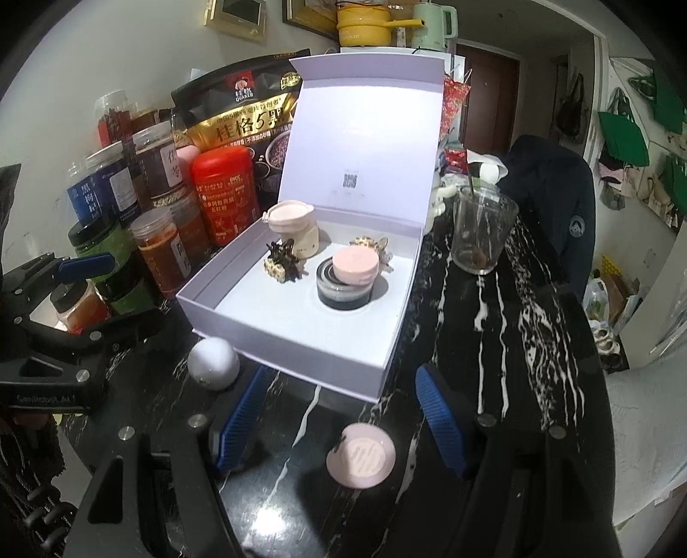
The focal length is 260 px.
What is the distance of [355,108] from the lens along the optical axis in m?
0.313

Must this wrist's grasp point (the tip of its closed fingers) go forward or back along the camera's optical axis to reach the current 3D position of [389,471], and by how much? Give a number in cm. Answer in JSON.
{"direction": "forward", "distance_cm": 3.8}

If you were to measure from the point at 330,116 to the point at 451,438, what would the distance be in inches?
16.13

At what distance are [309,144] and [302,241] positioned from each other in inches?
6.12

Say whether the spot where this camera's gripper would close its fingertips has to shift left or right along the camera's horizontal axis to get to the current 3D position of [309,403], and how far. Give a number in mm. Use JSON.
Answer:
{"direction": "left", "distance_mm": 30}

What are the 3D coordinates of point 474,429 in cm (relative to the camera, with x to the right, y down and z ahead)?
(4.4, 4.3, 7.0)

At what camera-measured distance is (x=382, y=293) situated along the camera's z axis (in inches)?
12.58

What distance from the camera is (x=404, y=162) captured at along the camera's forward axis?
0.314 meters

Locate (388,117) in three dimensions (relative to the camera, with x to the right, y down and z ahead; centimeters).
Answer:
(6.6, -25.1, 30.3)

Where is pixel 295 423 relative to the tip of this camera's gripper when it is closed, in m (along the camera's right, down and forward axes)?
(-0.041, 0.073, 0.079)

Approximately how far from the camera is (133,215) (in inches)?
10.32

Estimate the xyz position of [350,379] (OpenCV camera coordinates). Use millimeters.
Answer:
(8, 68, 210)

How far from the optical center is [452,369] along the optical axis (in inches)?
9.59

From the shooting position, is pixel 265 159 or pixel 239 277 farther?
pixel 265 159

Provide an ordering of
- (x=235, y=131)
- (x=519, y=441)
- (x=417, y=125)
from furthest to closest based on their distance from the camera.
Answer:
1. (x=235, y=131)
2. (x=417, y=125)
3. (x=519, y=441)

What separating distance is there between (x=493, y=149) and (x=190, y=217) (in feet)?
13.965

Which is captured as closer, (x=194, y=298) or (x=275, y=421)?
(x=275, y=421)

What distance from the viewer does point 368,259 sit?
279mm

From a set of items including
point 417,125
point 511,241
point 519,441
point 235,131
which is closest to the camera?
point 519,441

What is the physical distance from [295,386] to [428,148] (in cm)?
33.2

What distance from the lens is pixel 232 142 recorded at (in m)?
0.372

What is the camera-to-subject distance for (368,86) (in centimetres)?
29.7

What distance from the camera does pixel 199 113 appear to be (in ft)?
1.059

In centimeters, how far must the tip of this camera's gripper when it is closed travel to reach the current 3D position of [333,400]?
11.1

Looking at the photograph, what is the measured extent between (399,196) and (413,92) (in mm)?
166

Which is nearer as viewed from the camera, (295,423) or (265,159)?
(295,423)

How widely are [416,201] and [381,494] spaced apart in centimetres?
33.2
